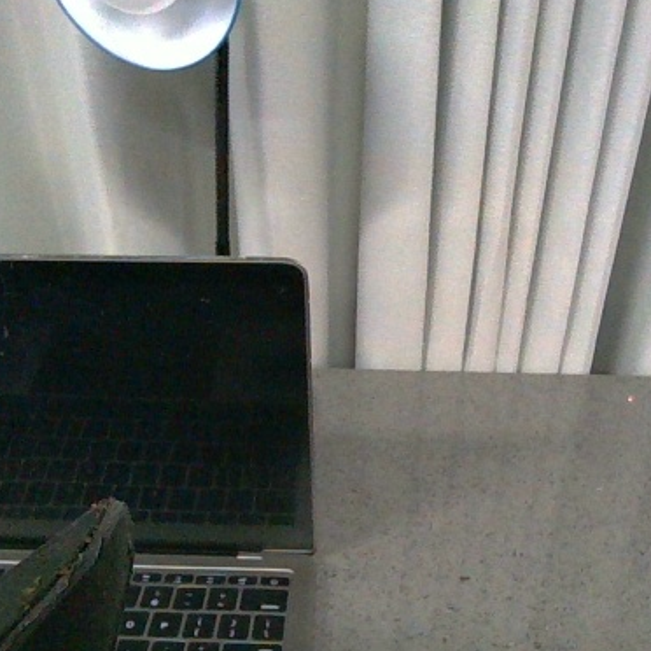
Distance of the blue-rimmed shade at (154, 41) from the gripper fingertips? Give it in centimetres. Round it. Answer in JSON.
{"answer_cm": 38}
